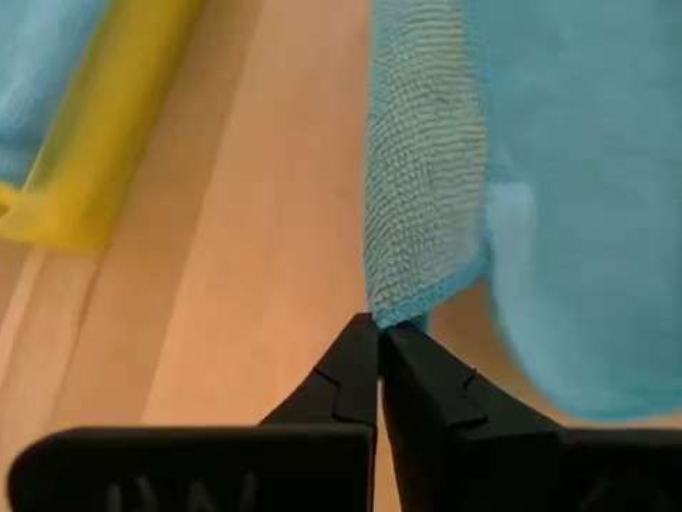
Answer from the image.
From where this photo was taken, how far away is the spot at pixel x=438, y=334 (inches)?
8.5 inches

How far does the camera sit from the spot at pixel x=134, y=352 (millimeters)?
229 millimeters

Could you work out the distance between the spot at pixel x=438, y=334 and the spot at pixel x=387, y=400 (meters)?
0.133 meters

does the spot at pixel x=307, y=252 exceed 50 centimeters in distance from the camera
no

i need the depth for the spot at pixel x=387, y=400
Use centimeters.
8.8 centimeters

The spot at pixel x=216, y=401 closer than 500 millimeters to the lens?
yes

